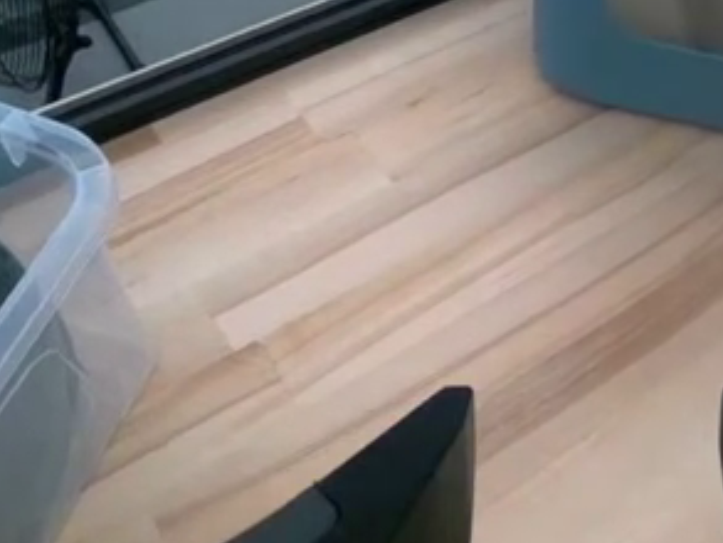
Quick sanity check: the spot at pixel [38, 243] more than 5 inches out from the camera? Yes.
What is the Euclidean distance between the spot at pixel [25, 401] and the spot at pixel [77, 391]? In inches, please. 1.7
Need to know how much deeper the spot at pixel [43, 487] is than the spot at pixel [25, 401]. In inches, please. 2.1
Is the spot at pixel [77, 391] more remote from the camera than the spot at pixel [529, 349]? No.
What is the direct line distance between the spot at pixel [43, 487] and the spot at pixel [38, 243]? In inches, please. 4.0
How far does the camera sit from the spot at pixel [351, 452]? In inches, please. 15.8
